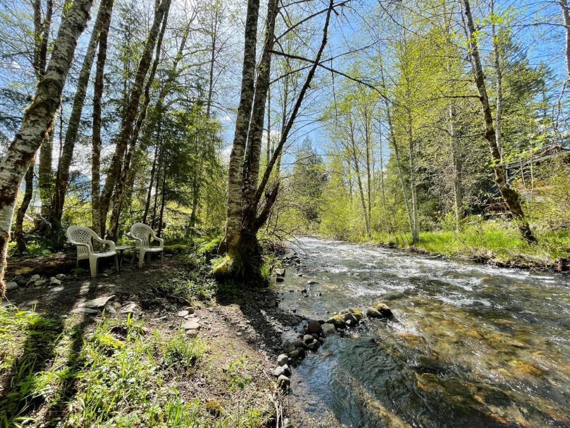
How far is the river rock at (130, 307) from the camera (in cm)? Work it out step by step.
Edges: (119, 313), (137, 304)
Physical span ≈ 29.0 cm
Span in pixels = √((137 - 119)² + (313 - 304)²) = 20 px
Focal length ≈ 210 px
Depth = focal length × physical span / span in pixels = 210 × 29.0 / 20 = 304.5 cm
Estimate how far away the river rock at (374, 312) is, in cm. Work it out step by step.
Edges: (366, 314), (382, 314)
Physical span ≈ 31.2 cm
Span in pixels = 382 - 366 = 16 px
Depth = focal length × physical span / span in pixels = 210 × 31.2 / 16 = 409.5 cm
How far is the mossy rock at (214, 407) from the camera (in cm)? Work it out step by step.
Edges: (213, 398), (213, 415)
Physical span ≈ 13.8 cm
Span in pixels = 415 - 398 = 17 px
Depth = focal length × physical span / span in pixels = 210 × 13.8 / 17 = 170.5 cm
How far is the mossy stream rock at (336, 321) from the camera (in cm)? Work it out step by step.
Edges: (329, 317), (345, 326)
Physical span ≈ 30.2 cm
Span in pixels = √((345 - 329)² + (326 - 317)²) = 18 px
Depth = focal length × physical span / span in pixels = 210 × 30.2 / 18 = 352.3 cm
